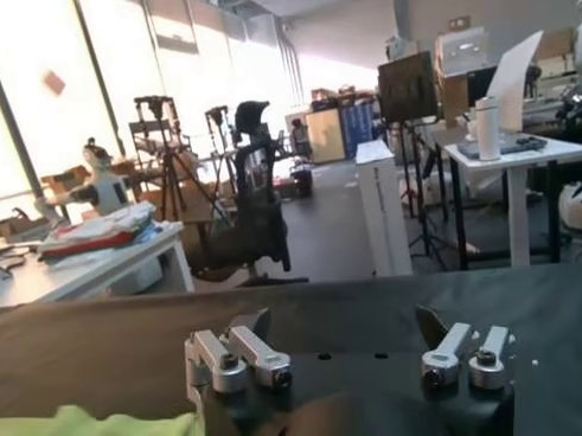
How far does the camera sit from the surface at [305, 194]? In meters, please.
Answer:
5.35 metres
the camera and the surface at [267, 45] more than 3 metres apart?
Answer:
yes
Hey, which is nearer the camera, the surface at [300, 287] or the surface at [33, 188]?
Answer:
the surface at [300, 287]
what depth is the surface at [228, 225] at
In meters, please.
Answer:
2.10 metres
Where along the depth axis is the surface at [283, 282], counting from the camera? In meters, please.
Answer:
2.41 metres
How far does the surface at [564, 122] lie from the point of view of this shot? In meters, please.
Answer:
2.12 metres
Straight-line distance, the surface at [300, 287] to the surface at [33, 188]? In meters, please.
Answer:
4.22 metres
